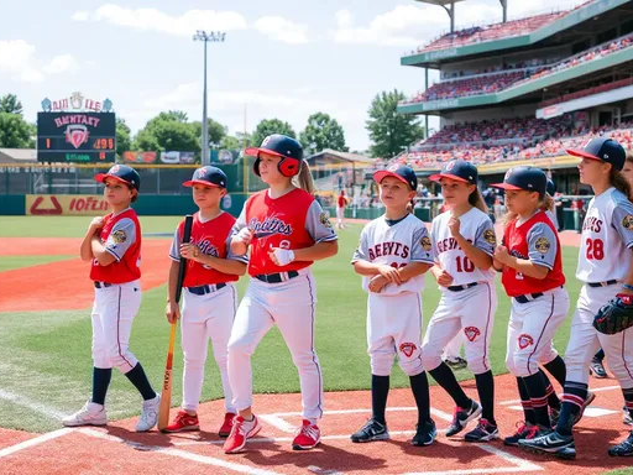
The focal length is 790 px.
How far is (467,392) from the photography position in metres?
6.75

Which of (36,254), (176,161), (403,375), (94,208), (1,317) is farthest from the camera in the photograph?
(176,161)

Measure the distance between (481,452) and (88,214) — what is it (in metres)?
48.2

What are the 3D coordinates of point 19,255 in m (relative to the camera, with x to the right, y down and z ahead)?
(-8.04, 0.49, 21.10)

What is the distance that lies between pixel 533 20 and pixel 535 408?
59.0 m

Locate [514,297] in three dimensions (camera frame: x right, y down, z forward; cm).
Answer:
(132, 40, 527)

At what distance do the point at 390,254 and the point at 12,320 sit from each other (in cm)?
677

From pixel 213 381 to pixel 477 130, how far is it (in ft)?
181

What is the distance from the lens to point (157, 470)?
4.59 metres

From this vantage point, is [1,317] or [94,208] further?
[94,208]

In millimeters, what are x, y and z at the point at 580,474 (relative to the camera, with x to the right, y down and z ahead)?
(1523, 1366, 4558)

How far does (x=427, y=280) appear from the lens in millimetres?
15861

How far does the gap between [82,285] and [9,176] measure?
3754cm

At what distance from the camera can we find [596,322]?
4733 mm

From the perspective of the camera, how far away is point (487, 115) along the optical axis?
6209 centimetres

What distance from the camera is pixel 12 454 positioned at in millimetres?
4800

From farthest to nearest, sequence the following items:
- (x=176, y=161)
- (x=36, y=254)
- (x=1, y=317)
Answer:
(x=176, y=161) > (x=36, y=254) > (x=1, y=317)

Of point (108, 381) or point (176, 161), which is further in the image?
point (176, 161)

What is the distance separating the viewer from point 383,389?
531 centimetres

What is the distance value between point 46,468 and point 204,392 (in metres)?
2.24

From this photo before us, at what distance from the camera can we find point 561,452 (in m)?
4.82

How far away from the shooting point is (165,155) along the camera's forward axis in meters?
63.8

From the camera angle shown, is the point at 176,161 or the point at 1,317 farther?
the point at 176,161
